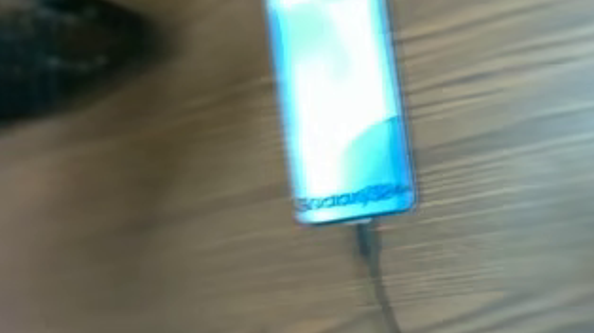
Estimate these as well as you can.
Question: Please report the distance between the lens and the point at 55,210. Use cm. Roughly is fine.
Answer: About 53 cm.

Question: From this vantage point, how far off is the point at 388,220? Use cm. Roughly is fine.
Answer: About 37 cm.

Question: Check which of the point at 176,243 and the point at 388,176 is farther from the camera.
Answer: The point at 176,243.

Question: How much distance separates the camera from the point at 534,220? Use cm. Roughly is fine.
Answer: About 33 cm.

Question: How far would I have to move to get from the point at 534,220 to the point at 116,86 in a straight line? Use cm. Roughly is fine.
Answer: About 33 cm.

Question: depth check: the point at 116,86 beyond the point at 320,23? True or false?
Answer: True.

Question: Judging from the image, how far is the point at 176,243 from the point at 388,220? Use cm. Roughly is fine.
Answer: About 17 cm.

